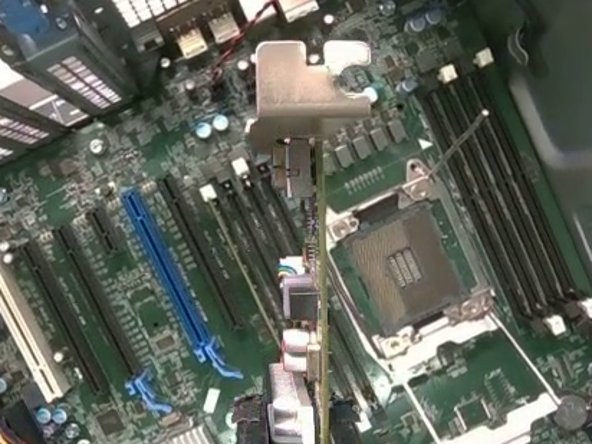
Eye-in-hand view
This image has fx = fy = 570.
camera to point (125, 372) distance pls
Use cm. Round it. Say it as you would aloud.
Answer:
Thirty centimetres.
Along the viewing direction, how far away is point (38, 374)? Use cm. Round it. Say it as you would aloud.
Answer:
Twenty-eight centimetres.
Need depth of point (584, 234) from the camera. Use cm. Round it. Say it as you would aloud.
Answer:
Thirty-one centimetres.
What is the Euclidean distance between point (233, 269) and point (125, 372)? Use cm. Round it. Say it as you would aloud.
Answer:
Eight centimetres.
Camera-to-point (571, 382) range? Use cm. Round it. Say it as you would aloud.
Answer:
Thirty-two centimetres.
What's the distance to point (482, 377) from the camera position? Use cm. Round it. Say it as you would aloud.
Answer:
Thirty-two centimetres.
